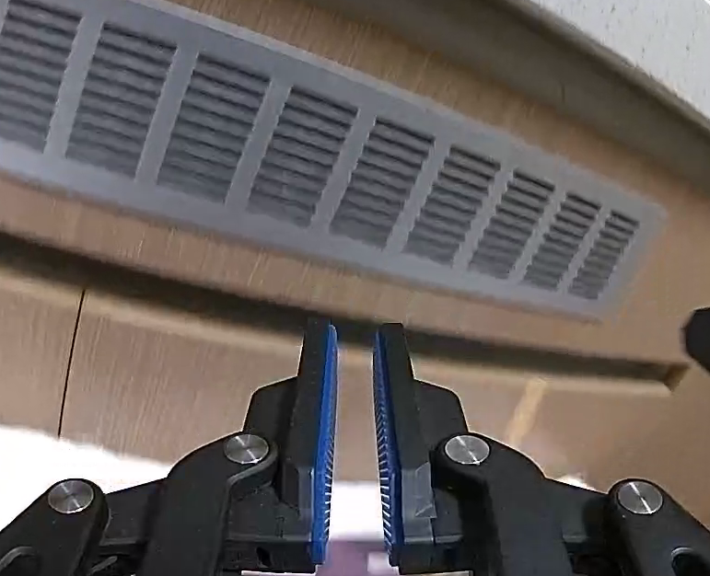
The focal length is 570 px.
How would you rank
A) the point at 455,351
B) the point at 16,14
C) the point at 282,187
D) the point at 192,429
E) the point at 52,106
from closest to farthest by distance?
the point at 16,14
the point at 52,106
the point at 282,187
the point at 192,429
the point at 455,351

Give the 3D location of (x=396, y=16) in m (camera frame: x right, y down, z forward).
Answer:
(0.016, -0.104, 0.200)

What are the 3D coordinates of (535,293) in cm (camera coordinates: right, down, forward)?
(9.9, 0.5, 30.3)

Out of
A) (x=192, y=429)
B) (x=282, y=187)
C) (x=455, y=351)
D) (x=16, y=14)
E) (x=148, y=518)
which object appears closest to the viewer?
(x=148, y=518)

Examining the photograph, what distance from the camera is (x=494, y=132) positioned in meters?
0.24

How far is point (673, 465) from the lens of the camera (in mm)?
516

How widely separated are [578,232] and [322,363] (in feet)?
0.72

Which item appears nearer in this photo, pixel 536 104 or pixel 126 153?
pixel 126 153

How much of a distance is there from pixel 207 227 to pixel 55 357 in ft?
0.34

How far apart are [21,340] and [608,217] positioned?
0.31 meters

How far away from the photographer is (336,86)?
21.0cm

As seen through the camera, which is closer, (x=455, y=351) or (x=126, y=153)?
(x=126, y=153)

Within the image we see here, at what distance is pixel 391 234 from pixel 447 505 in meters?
0.18

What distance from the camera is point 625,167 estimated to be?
27.6cm

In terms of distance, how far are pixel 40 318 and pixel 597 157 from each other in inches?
11.10

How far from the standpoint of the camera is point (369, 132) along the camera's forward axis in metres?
0.22

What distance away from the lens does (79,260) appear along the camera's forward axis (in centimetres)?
23.8

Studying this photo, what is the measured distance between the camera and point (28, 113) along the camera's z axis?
0.590ft

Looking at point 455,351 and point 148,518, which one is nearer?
point 148,518

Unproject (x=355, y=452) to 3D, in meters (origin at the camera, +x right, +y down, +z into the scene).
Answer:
(0.001, 0.100, 0.334)

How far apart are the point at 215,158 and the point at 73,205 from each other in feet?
0.20

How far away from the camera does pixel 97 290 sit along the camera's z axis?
0.788 feet

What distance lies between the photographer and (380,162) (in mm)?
233
